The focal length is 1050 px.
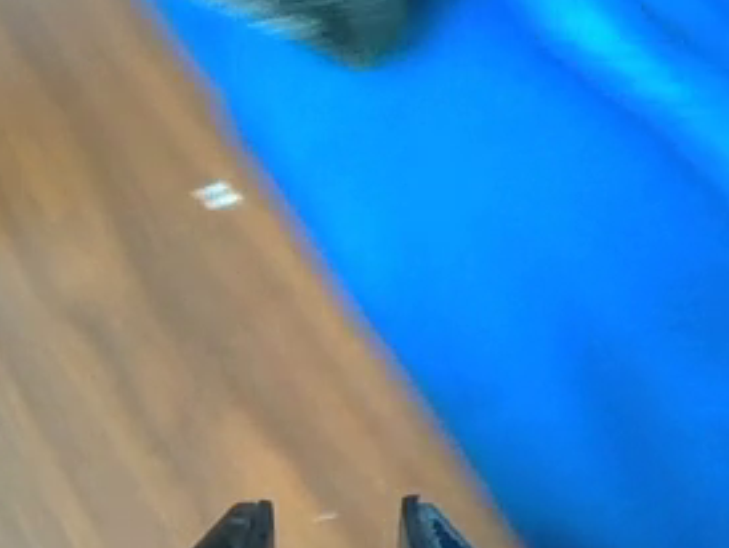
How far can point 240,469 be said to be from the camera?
0.748ft

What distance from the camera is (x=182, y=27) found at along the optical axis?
0.204 metres

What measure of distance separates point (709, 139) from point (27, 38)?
0.558 ft

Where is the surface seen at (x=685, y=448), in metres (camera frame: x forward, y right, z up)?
(0.145, 0.045, -0.024)

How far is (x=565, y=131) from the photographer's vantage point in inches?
5.75

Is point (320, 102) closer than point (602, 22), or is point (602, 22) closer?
point (602, 22)

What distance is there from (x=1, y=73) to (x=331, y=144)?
11.8 centimetres

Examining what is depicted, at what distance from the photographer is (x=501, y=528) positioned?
0.574 ft

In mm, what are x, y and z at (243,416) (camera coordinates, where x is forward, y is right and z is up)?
(222, -26, -31)

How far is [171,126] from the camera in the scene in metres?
0.215

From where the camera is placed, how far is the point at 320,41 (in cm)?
15.5

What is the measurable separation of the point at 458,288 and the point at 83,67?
0.111m

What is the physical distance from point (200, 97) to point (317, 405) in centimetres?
6.4

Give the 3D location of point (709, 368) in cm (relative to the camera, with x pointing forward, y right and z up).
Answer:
(13.9, 4.6, -1.3)

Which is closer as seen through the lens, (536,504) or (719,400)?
(719,400)

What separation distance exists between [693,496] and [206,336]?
114mm

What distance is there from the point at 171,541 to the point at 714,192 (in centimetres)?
17.4

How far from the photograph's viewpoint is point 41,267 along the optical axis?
27.0 cm

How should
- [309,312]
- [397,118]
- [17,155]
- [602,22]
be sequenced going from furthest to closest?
1. [17,155]
2. [309,312]
3. [397,118]
4. [602,22]

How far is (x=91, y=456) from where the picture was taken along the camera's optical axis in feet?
0.912

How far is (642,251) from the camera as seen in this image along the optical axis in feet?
0.468

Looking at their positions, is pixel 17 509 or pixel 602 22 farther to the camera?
pixel 17 509

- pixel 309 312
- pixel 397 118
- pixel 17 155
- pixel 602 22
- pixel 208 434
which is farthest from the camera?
pixel 17 155
